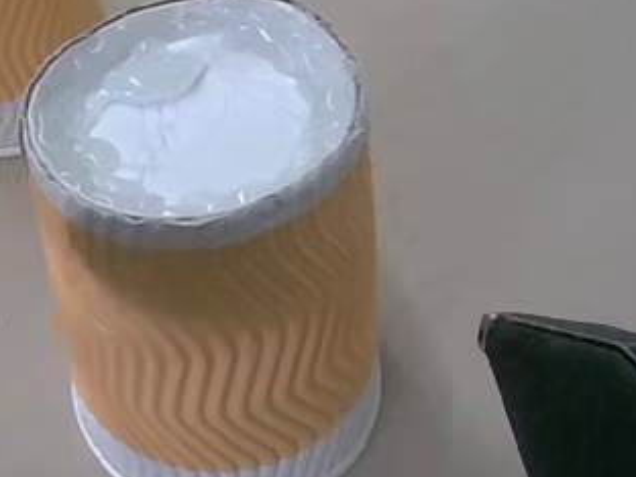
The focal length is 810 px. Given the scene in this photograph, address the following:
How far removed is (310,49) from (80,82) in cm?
3.7

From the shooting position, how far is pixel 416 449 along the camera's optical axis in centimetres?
17.7

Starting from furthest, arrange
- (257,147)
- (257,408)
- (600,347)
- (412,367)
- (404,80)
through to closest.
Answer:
(404,80)
(412,367)
(257,408)
(257,147)
(600,347)

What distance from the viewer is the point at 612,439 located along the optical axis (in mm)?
83

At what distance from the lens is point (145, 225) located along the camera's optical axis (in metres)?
0.110

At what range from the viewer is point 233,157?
0.117m

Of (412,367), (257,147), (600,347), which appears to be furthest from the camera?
(412,367)

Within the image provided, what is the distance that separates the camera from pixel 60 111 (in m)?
0.122

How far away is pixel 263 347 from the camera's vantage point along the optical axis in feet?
0.428

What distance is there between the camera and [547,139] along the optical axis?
0.789 feet

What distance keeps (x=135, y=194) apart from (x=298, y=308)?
0.033 metres

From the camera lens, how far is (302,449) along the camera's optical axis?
15.5 centimetres

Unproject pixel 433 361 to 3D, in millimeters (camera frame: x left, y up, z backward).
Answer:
(-26, -28, -191)

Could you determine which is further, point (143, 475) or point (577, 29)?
point (577, 29)

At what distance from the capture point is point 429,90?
0.253m

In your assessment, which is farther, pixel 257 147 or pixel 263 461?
pixel 263 461

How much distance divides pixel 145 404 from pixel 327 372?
0.033m

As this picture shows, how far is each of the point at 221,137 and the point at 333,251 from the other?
2.5 centimetres

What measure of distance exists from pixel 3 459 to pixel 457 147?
0.483ft

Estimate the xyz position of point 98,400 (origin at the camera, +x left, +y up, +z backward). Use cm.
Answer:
(4.2, -3.1, -15.0)

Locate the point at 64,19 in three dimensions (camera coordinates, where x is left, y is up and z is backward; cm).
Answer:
(7.1, 6.2, -22.3)

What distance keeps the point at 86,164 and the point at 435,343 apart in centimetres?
10.5

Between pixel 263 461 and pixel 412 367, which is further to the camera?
pixel 412 367
